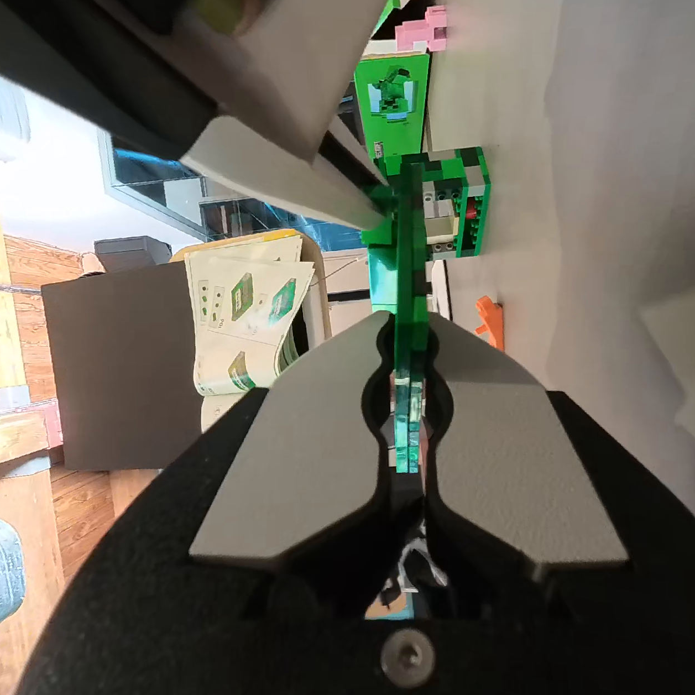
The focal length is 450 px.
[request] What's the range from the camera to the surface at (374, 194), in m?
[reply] Roughly 0.129 meters
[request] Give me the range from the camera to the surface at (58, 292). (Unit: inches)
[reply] Roughly 28.8 inches
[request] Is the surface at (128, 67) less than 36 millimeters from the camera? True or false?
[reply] False
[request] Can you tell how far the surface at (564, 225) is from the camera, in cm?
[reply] Roughly 14.8 centimeters
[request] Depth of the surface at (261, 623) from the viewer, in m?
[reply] Roughly 0.054 meters
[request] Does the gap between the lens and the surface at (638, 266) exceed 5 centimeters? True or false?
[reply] True
